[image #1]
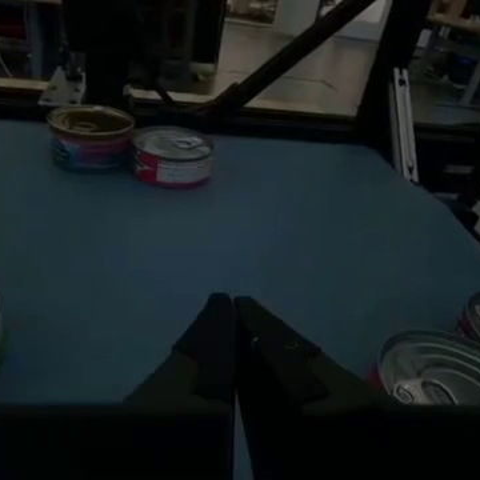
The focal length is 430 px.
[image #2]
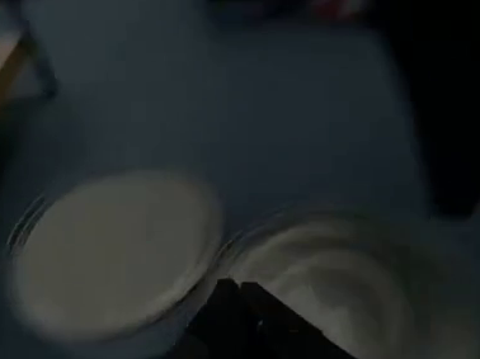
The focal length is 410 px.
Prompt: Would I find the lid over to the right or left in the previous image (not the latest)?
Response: right

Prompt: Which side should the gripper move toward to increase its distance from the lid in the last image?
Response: right

